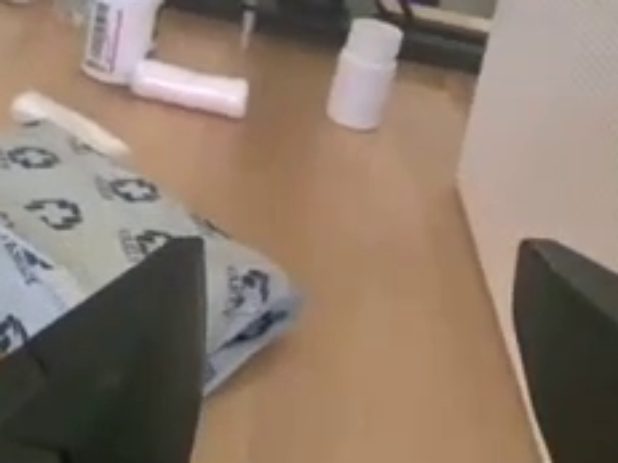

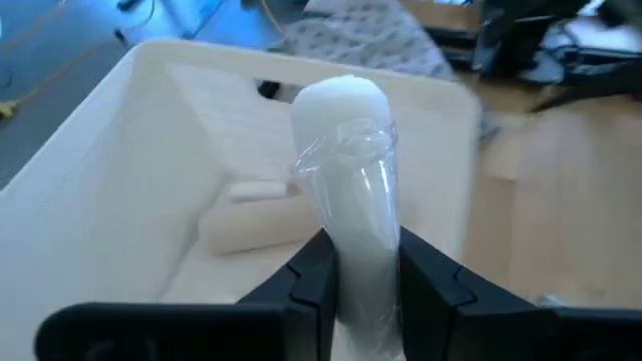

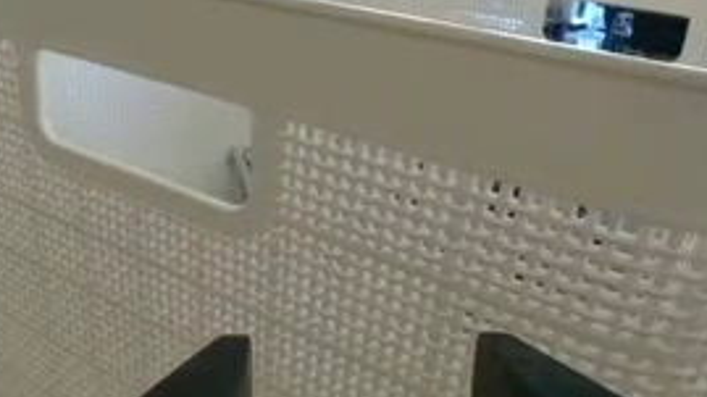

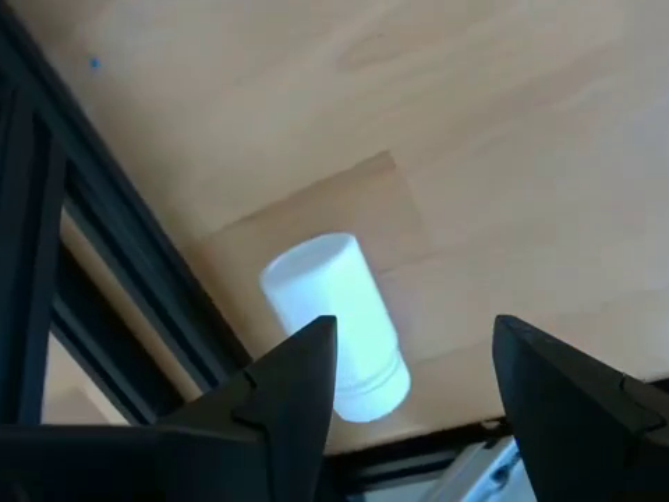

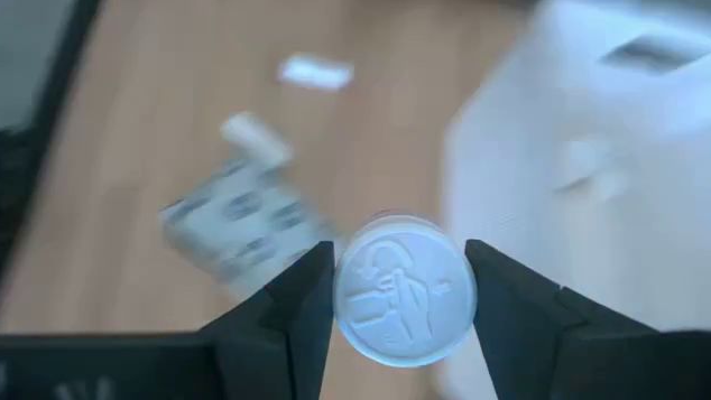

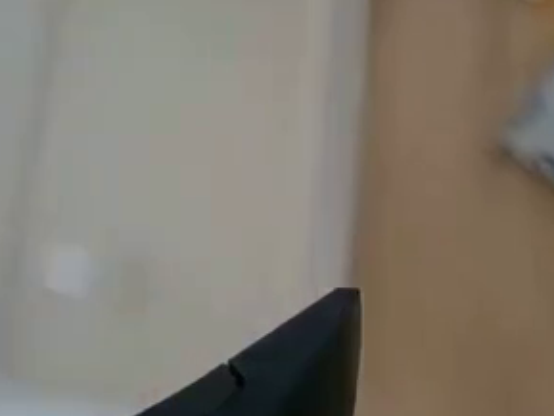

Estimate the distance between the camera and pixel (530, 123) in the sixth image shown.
40.5 centimetres
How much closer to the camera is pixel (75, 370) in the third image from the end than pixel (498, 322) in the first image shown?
18.8 centimetres
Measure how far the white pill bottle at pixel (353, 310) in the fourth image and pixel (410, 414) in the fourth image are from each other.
9.1 centimetres
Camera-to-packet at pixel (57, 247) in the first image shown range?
33.4 centimetres
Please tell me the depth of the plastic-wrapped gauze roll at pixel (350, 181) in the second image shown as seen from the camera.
9.1 centimetres
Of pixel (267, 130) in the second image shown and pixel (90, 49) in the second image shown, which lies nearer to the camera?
pixel (267, 130) in the second image shown
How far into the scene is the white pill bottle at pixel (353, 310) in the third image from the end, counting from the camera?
16.4 centimetres
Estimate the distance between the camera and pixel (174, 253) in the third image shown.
21.3 centimetres
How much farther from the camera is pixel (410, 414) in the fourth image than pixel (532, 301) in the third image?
6.4 centimetres
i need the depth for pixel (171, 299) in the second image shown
39.0 centimetres
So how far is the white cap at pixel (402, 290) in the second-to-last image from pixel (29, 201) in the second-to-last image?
44.1 centimetres
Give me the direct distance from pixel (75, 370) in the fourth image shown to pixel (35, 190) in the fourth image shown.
13.9 centimetres
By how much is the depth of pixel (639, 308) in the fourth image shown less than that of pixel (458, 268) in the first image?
31.3 centimetres
